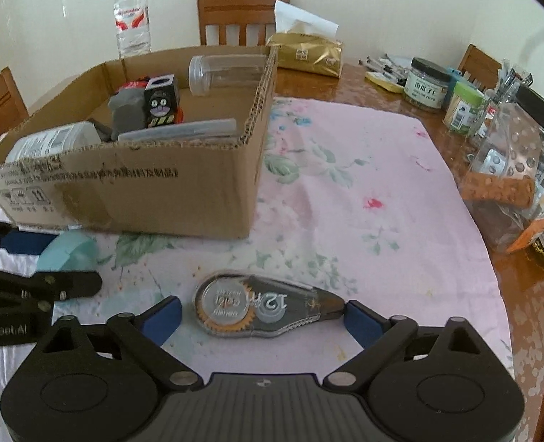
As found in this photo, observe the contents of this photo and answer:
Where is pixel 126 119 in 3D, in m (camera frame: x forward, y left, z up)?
(0.206, 0.131, 0.094)

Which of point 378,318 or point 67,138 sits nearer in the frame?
point 378,318

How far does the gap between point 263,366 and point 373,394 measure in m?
0.10

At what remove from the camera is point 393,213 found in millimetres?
205

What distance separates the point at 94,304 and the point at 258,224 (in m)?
0.13

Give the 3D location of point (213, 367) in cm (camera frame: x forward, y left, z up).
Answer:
(12.6, 3.1, -7.8)

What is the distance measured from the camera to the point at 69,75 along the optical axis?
1005 millimetres

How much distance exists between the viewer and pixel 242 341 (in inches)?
5.39

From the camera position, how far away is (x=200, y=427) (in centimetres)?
3.7

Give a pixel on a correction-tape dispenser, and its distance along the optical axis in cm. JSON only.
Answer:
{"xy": [269, 305], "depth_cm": 13.4}

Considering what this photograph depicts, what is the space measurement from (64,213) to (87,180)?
5.6 centimetres

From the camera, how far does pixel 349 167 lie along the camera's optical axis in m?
0.24

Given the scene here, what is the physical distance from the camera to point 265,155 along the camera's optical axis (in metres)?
0.24

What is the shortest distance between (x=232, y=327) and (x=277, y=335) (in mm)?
24

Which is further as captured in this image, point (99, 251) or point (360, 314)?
point (99, 251)

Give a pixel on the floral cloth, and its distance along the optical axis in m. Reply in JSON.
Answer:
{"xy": [362, 194], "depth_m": 0.216}

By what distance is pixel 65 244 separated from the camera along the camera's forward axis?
144mm

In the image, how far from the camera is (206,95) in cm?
29.8

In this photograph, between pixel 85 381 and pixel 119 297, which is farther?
pixel 119 297
